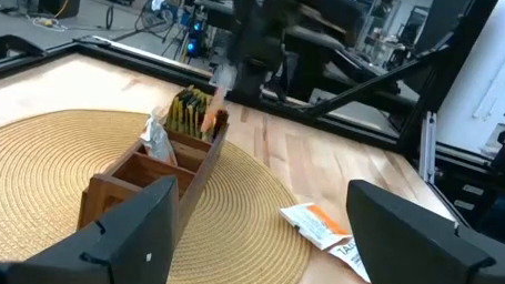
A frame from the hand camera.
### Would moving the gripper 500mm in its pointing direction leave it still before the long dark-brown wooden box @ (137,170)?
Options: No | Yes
No

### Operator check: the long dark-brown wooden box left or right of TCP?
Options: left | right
left

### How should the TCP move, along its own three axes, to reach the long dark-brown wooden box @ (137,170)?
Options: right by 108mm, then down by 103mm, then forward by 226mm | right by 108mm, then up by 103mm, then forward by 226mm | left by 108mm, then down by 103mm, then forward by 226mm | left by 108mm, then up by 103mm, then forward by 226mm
left by 108mm, then down by 103mm, then forward by 226mm

